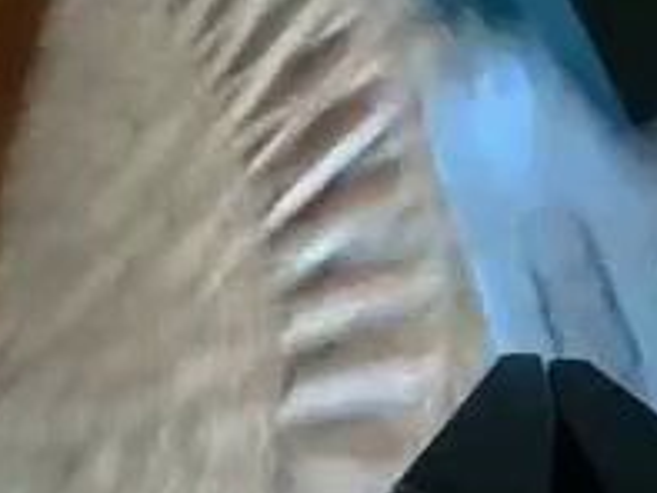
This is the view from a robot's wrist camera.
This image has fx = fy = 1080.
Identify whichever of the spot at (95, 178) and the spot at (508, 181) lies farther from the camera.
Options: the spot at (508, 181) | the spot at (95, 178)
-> the spot at (95, 178)
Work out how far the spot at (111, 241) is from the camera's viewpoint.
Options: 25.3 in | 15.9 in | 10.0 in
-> 10.0 in
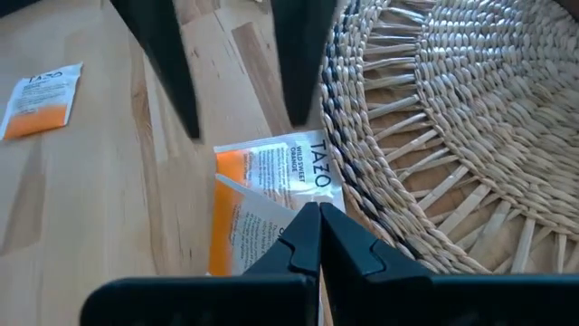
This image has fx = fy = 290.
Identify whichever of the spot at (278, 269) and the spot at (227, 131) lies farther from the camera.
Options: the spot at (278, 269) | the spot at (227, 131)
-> the spot at (227, 131)
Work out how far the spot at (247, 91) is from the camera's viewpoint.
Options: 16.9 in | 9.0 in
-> 9.0 in
